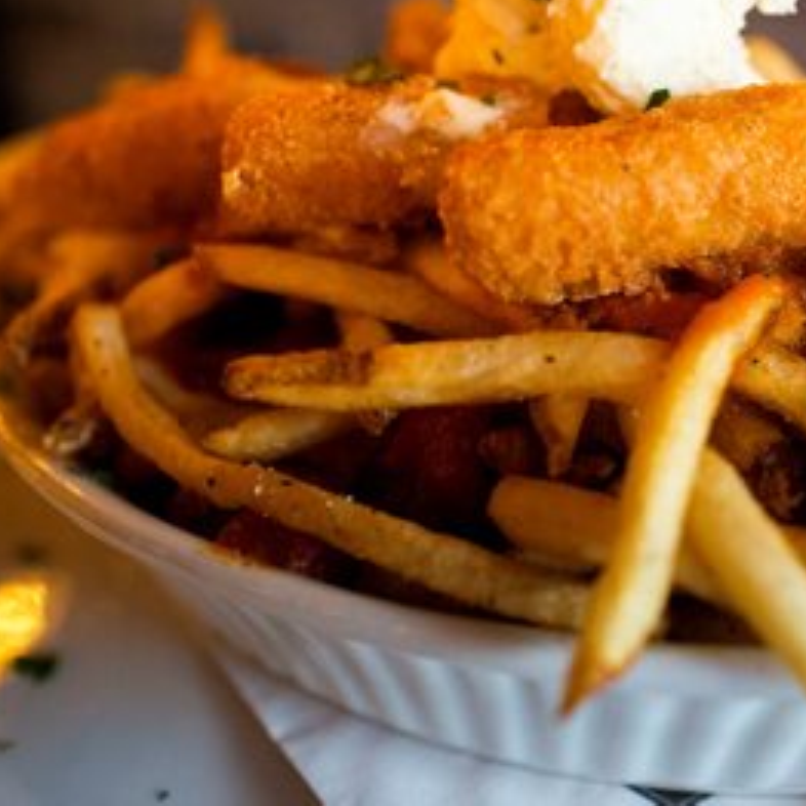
So how far away from us is the breaded cheese stick at x=656, y=192 in this picture?
37.0 centimetres
What's the biggest dimension of the crispy french fry at x=312, y=502?
8.7 centimetres
